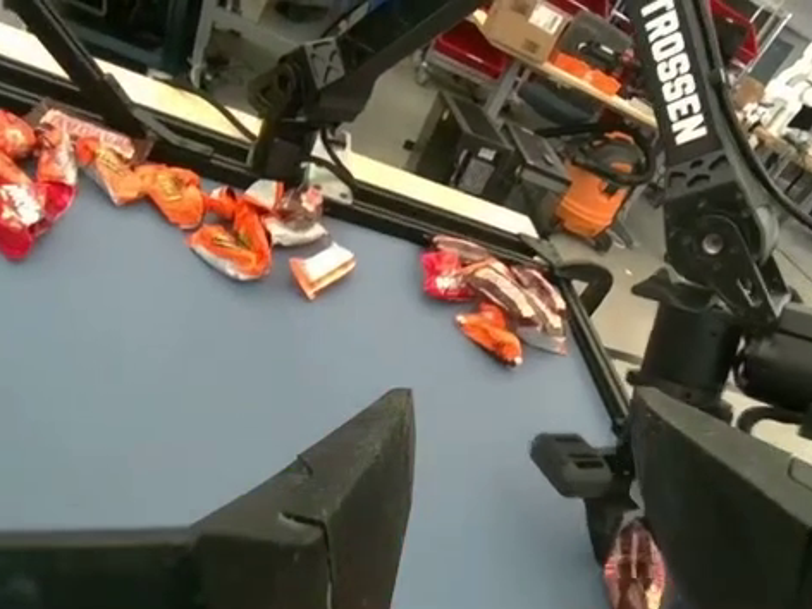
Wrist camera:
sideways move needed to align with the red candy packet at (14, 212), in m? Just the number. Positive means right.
-0.326

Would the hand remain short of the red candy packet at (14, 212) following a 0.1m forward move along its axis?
yes

